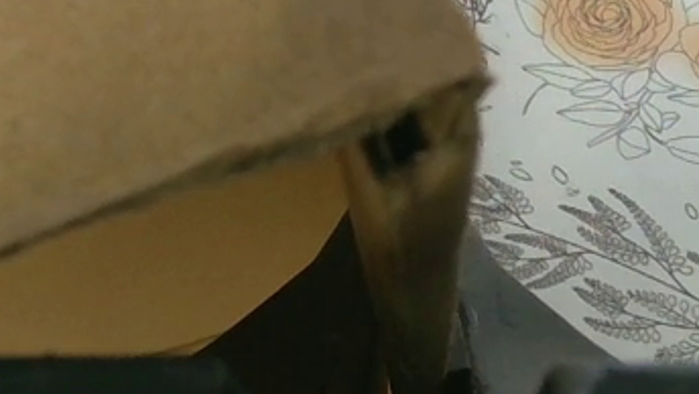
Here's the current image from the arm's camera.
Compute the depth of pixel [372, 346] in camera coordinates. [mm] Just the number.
88
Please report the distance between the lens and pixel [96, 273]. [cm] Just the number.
22.5
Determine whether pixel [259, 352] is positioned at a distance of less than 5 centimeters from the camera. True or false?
false
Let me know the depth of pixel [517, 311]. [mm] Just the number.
93
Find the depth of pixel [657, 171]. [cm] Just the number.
22.7
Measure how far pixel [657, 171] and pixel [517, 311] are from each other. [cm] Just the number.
14.9
